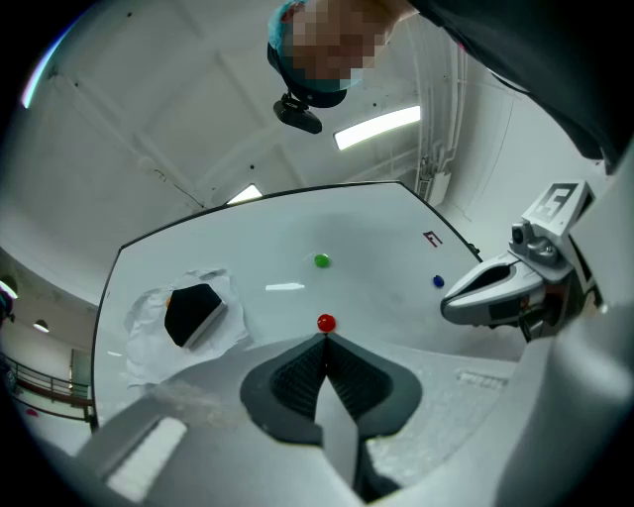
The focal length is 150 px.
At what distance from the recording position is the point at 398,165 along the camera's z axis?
8.046 ft

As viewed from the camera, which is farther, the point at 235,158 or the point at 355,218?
the point at 235,158

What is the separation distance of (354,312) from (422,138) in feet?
10.635

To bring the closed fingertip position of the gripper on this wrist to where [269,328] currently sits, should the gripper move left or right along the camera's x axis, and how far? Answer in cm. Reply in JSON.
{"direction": "left", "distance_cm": 9.0}

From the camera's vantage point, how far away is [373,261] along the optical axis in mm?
318

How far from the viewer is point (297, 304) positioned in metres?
0.255

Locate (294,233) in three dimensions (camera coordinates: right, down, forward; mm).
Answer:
(-60, -55, 359)

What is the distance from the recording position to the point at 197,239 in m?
0.338

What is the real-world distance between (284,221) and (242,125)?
86.63 inches

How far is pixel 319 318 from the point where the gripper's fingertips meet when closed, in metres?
0.139

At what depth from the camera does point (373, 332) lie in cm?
23.0

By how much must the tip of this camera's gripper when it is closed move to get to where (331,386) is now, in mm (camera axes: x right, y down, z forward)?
(10, 143, 70)

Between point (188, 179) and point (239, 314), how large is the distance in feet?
8.742

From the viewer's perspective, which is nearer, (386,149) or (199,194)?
(199,194)

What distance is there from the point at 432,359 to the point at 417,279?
6.55 inches

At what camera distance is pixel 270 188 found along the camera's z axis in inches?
91.60

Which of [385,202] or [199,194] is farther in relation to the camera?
[199,194]

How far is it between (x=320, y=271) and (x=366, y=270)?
3.77 inches

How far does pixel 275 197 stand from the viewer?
1.496 feet

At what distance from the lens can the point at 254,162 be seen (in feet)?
6.329

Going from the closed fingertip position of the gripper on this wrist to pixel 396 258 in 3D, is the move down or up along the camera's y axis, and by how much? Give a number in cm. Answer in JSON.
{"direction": "up", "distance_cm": 4.5}

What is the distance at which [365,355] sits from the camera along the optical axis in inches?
2.75

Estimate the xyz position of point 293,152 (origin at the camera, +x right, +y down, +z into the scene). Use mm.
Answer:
(-386, -1575, 1982)

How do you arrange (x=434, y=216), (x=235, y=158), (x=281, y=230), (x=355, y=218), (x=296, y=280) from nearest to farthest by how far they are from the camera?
(x=296, y=280) < (x=281, y=230) < (x=355, y=218) < (x=434, y=216) < (x=235, y=158)

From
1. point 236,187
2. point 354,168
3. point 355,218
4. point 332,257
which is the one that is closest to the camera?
point 332,257

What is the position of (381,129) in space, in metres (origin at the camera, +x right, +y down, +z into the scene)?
(0.703, -1.421, 1.305)

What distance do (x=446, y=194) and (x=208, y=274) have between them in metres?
4.341
